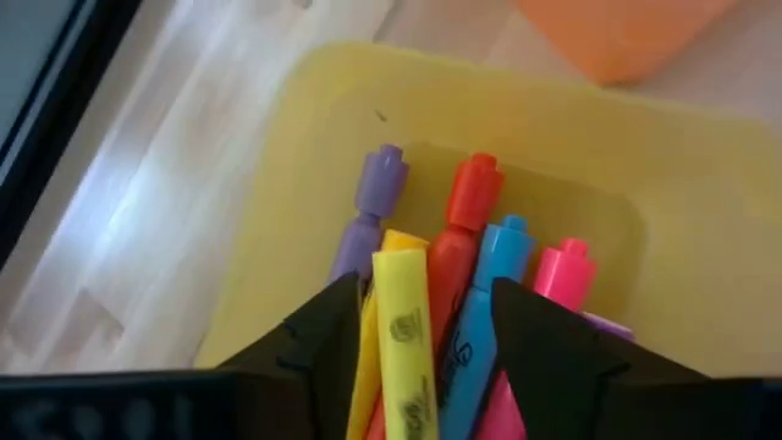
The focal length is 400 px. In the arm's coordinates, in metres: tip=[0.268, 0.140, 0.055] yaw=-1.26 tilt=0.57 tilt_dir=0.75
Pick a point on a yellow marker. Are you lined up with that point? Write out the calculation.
Yellow marker: at (401, 330)
Where the gripper would land: (441, 291)
Gap right in the picture ≈ -0.011 m
Gap up in the picture ≈ -0.011 m
Picture right, in the arm's axes = (cos(yaw), sin(yaw)) = (cos(-1.26), sin(-1.26)) = (0.306, -0.952)
Picture up, in the arm's axes = (-sin(yaw), cos(yaw)) = (0.952, 0.306)
Move = gap right × picture right + gap up × picture up = -0.011 × (0.306, -0.952) + (-0.011) × (0.952, 0.306) = (-0.014, 0.007) m
New position = tip + move = (0.268, 0.140) + (-0.014, 0.007) = (0.254, 0.147) m
Length of the move = √((-0.014)² + 0.007²) = 0.016 m
Lined up (within 0.02 m)? 0.016 < 0.02, so yes
